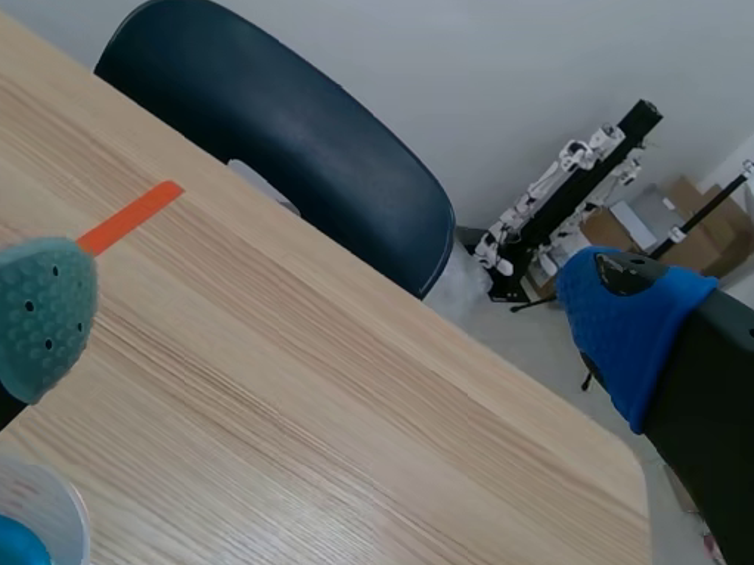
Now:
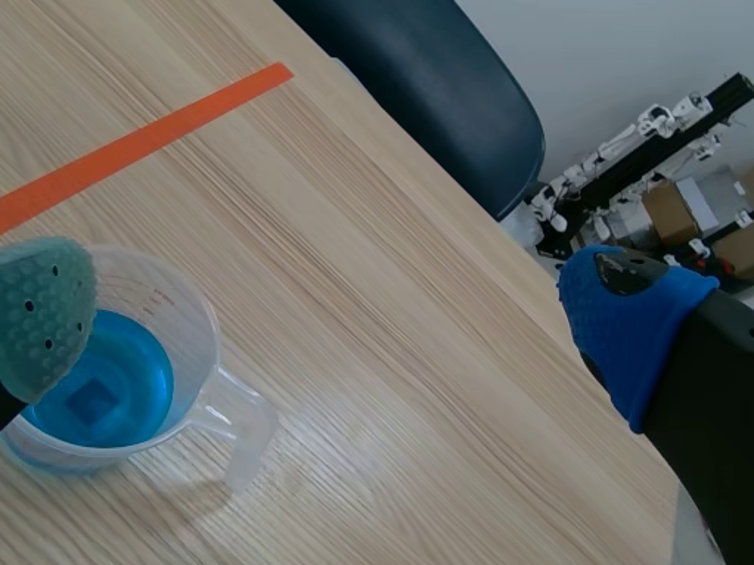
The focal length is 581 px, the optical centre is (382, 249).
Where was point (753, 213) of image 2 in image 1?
[685, 226]
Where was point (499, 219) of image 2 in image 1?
[423, 294]
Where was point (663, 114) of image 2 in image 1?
[580, 148]
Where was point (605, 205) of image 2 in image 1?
[547, 242]
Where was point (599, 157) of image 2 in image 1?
[530, 197]
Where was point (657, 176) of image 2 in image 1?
[589, 205]
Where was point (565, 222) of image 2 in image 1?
[511, 265]
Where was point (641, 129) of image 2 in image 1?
[563, 165]
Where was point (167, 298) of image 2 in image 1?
[29, 489]
